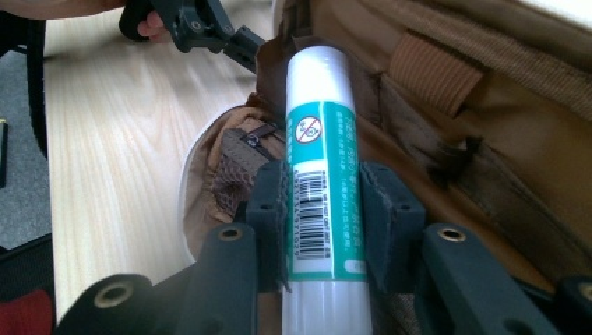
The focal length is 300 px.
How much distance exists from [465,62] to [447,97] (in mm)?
11

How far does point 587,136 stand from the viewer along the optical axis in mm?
73

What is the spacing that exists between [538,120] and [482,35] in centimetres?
2.8

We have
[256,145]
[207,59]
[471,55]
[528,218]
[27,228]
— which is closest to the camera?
[471,55]

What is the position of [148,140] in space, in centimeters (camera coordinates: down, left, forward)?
(-1.9, 10.2, 21.0)

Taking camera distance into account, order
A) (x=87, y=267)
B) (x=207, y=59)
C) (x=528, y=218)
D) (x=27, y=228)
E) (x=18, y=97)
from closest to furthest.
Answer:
(x=528, y=218) < (x=87, y=267) < (x=207, y=59) < (x=27, y=228) < (x=18, y=97)

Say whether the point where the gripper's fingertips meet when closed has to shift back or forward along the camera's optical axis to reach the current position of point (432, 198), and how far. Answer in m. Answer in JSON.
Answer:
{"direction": "forward", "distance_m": 0.036}

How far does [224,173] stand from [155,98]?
129 millimetres

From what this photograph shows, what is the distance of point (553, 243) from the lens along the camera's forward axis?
10.7 cm

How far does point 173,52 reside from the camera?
0.845 ft

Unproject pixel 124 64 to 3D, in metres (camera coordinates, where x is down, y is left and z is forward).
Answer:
(-0.086, 0.143, 0.253)

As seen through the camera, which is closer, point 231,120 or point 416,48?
point 416,48

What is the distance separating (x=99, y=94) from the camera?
238 mm

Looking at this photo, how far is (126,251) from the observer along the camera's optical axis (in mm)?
168

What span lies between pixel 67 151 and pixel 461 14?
242mm

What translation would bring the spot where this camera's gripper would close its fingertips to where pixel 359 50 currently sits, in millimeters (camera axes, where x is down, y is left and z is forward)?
(-55, -18, 13)

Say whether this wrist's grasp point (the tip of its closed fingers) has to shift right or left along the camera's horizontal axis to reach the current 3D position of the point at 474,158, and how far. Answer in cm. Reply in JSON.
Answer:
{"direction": "right", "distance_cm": 5.8}

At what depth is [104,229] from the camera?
0.177 meters

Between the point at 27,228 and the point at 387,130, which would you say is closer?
the point at 387,130

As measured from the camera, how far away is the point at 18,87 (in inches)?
48.49

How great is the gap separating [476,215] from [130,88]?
251 mm

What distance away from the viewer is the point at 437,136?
116 mm

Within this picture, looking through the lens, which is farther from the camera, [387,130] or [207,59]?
[207,59]

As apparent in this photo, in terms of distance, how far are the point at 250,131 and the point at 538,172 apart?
11.3cm

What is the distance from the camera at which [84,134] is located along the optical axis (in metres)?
0.216

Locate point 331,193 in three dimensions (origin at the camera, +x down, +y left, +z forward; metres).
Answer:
(0.008, -0.011, 0.091)

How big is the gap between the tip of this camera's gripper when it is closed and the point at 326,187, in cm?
2.1
